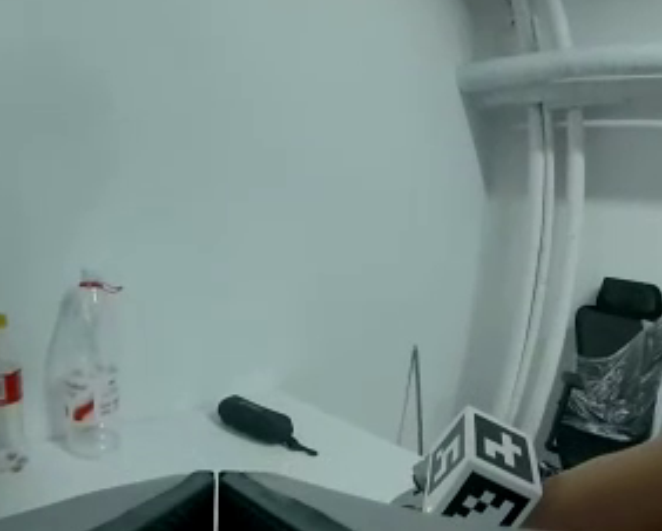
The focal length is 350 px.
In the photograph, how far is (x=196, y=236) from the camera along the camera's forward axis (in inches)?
25.37

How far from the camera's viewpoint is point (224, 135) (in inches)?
26.82

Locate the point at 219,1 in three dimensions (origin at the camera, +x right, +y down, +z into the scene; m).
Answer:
(-0.197, -0.571, 0.647)

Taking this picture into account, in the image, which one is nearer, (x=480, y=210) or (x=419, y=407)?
(x=419, y=407)

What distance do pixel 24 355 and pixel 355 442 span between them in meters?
0.639

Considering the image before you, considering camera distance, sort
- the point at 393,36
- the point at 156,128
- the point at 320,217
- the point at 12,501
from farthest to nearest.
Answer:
the point at 393,36, the point at 320,217, the point at 156,128, the point at 12,501

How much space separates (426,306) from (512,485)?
4.555 feet

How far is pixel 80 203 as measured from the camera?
460 mm

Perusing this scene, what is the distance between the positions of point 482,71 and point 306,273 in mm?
1556

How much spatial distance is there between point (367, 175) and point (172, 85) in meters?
0.668

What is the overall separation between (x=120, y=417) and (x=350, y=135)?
942 mm

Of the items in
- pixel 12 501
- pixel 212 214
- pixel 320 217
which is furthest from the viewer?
pixel 320 217

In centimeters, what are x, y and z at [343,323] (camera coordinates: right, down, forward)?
(4.2, 17.2, 108.2)

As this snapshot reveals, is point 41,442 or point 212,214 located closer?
point 41,442

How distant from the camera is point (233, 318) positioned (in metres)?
0.736

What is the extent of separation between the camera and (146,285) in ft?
1.855

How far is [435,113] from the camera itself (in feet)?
5.070

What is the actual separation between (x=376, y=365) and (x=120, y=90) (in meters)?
1.149

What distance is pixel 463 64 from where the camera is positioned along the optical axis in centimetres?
187.8

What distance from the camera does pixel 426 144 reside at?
146.6cm

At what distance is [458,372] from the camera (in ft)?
7.130

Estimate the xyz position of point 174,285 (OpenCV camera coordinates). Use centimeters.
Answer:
(-28.7, 3.5, 61.3)
